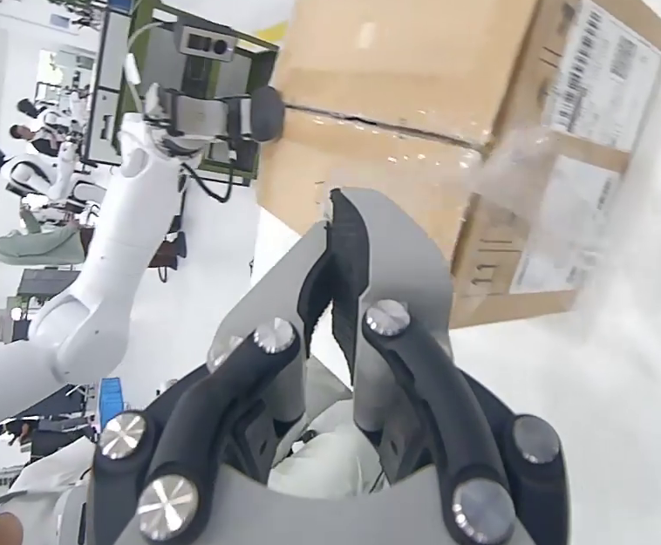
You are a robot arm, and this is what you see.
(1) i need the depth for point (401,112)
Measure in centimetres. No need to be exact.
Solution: About 28 cm.
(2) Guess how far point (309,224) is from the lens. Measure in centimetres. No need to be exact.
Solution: About 40 cm.
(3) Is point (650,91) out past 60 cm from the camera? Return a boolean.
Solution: False
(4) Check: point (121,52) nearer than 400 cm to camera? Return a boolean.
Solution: True
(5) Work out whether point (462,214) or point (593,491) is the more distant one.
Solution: Point (593,491).
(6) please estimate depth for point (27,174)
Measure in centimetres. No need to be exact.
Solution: About 281 cm.
